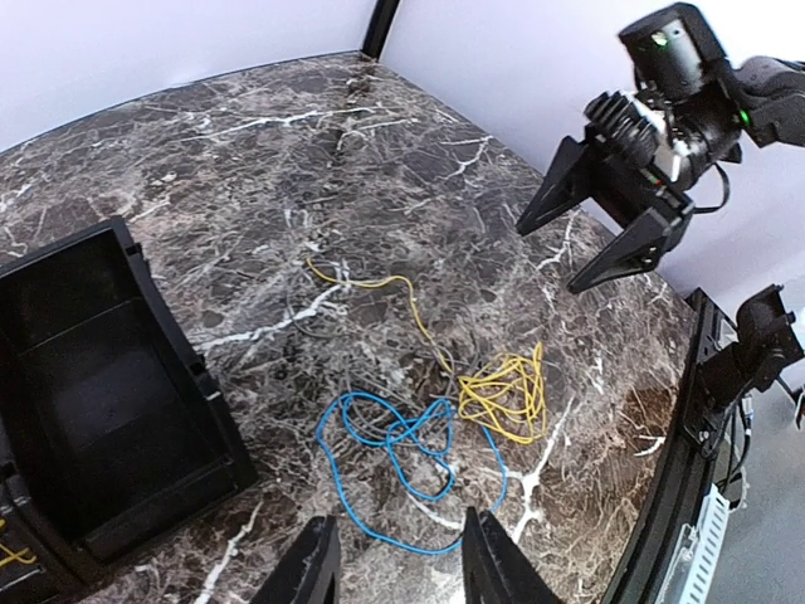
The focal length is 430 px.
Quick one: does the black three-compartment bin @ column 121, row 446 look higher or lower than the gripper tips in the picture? higher
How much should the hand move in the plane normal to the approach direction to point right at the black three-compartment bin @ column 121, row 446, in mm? left by 174 mm, then down by 86 mm
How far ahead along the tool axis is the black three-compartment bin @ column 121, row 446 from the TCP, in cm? about 10.6 cm
